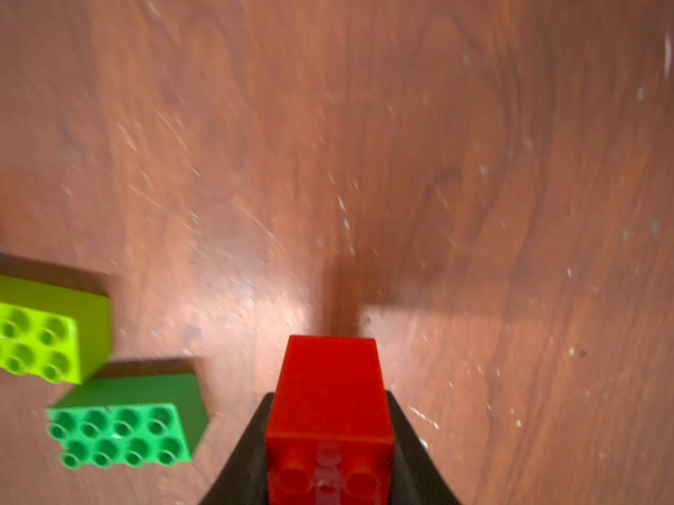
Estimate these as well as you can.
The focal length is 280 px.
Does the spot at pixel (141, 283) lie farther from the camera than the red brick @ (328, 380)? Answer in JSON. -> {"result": true}
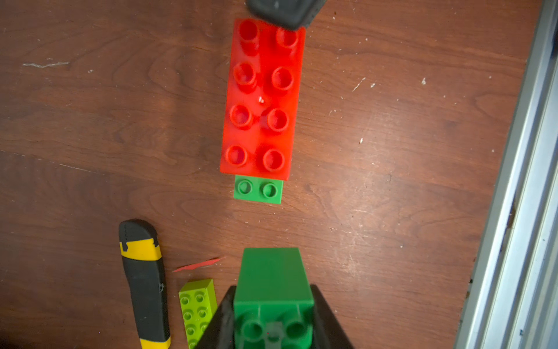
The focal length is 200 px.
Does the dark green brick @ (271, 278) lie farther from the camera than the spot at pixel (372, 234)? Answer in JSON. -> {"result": false}
